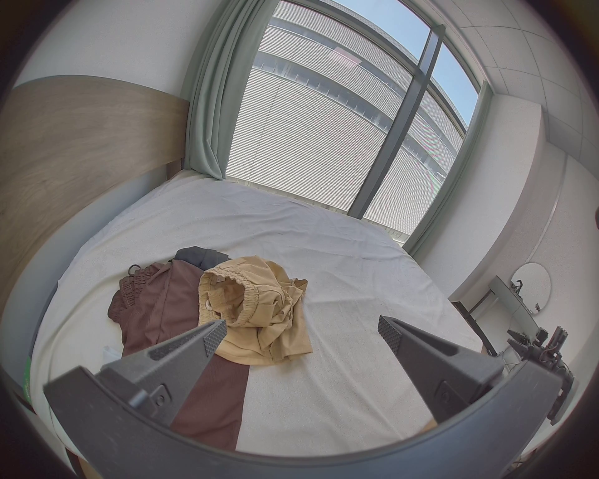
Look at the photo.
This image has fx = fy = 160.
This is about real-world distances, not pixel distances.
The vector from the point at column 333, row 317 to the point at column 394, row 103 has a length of seventy-two inches.
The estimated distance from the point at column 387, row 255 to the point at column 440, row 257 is forty-eight inches.
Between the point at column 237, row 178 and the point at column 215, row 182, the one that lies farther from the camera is the point at column 237, row 178.
